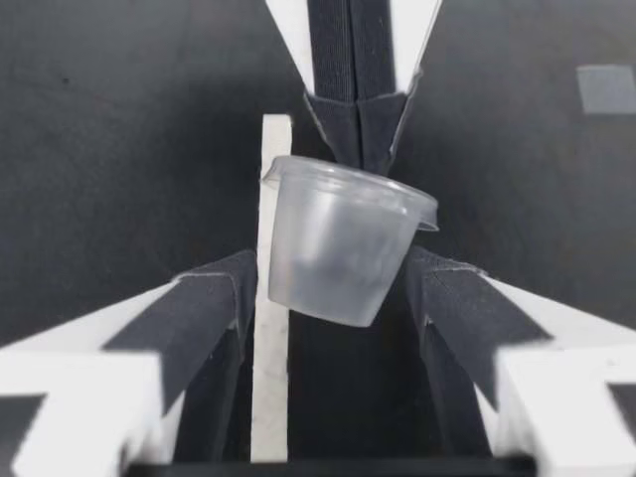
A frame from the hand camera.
Prompt: Find the cup. Give the pixel, then the depth in mm.
Response: (343, 243), 126 mm

Prompt: In this picture, how far from the camera is the narrow white strip, in mm?
Response: ~171 mm

Prompt: is the spot at pixel (63, 227) further away than 400 mm from cam
Response: no

